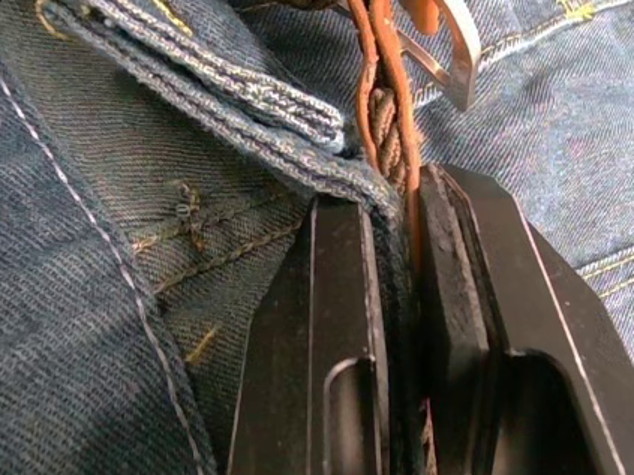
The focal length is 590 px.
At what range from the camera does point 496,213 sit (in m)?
0.07

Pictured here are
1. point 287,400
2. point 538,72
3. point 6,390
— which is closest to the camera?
point 287,400

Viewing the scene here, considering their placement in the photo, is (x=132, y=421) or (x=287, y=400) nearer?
(x=287, y=400)

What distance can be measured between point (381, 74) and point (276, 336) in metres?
0.05

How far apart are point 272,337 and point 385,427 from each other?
0.59 inches

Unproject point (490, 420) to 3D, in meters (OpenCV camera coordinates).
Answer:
(0.019, 0.020, 0.064)

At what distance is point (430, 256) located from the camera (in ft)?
0.23

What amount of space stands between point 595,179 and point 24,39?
0.446ft

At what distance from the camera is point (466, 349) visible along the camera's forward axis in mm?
61

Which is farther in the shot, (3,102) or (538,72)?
(538,72)

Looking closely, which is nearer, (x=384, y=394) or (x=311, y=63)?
(x=384, y=394)

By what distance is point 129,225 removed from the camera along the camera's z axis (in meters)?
0.10

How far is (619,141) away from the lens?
0.16 metres

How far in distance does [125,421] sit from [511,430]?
5.6cm

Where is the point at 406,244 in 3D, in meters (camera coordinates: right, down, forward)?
(0.012, 0.001, 0.081)

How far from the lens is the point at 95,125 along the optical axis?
10.4cm

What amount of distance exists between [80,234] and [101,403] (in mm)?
26

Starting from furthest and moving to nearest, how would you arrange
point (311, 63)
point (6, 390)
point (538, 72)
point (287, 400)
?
point (538, 72), point (311, 63), point (6, 390), point (287, 400)

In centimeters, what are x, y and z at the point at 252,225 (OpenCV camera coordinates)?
(-1.1, -0.2, 10.7)

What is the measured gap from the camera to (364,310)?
0.212ft

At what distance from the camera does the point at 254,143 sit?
88 mm

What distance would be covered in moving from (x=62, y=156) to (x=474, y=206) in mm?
68

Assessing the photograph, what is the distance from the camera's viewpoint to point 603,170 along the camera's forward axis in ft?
0.51
